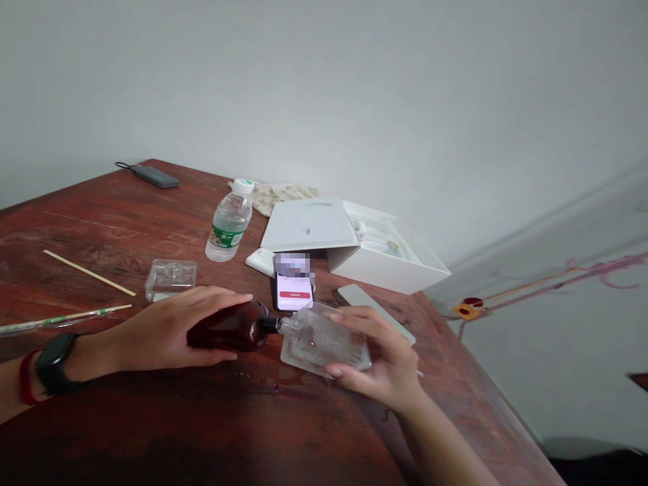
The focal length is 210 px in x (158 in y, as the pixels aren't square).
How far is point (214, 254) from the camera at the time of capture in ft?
1.292

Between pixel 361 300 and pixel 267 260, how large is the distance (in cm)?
22.4

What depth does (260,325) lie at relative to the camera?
0.766 feet

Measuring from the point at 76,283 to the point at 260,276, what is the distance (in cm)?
30.5

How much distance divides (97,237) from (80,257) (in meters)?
0.068

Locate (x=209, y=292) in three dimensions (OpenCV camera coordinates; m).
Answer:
(-0.133, 0.079, 0.225)

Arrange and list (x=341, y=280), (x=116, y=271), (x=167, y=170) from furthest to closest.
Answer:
(x=167, y=170)
(x=341, y=280)
(x=116, y=271)

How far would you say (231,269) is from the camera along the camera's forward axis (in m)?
0.404

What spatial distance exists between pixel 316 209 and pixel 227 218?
1.119ft

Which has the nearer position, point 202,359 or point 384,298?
point 202,359

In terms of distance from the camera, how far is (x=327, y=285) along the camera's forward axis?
0.498 meters

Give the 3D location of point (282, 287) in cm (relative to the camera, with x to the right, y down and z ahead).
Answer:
(-7.7, 11.2, 39.5)

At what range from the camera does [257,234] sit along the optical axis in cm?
53.1

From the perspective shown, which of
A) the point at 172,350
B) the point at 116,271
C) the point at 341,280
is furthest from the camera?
the point at 341,280

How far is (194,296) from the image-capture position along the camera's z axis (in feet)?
0.695

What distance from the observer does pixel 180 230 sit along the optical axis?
0.426 metres

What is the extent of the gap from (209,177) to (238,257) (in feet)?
1.721

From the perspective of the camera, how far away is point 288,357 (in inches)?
8.79

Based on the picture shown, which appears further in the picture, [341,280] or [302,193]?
[302,193]

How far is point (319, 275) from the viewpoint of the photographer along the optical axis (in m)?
0.514

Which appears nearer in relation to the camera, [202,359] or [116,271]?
[202,359]

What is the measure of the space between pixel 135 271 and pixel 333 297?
0.393 m

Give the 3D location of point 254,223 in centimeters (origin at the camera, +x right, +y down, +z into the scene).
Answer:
(-19.6, -7.5, 57.8)
